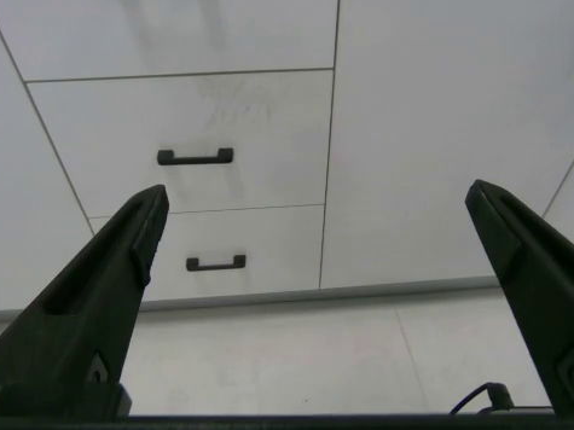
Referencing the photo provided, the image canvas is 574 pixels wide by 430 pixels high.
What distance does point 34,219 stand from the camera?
0.597m

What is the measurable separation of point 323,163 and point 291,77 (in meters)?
0.138

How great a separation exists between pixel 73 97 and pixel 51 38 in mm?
69

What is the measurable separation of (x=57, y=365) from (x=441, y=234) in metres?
0.706

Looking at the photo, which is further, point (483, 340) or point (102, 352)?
point (483, 340)

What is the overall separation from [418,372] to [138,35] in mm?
729

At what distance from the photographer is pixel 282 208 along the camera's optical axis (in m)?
0.630

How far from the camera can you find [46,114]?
0.501 metres

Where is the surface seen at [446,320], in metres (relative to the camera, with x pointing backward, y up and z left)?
(-0.830, -0.225, -0.338)

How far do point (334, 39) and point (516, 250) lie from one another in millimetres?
428

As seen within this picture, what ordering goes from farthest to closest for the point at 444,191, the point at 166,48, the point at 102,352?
the point at 444,191 → the point at 166,48 → the point at 102,352

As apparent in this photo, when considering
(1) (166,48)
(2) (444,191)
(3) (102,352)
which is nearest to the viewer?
(3) (102,352)

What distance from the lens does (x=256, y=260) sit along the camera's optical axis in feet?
2.300

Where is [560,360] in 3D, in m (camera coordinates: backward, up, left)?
(-0.086, -0.033, -0.061)

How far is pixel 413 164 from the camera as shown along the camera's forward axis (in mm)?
597

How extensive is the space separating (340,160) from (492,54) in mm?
235

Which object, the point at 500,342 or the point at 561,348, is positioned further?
the point at 500,342

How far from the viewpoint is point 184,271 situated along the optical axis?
699 millimetres

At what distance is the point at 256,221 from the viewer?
2.105 feet

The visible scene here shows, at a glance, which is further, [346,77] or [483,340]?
[483,340]

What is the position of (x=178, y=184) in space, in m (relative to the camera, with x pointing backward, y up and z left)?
(-0.581, 0.045, 0.160)

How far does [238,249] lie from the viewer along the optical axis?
0.679 metres

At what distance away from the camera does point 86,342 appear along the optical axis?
0.257ft
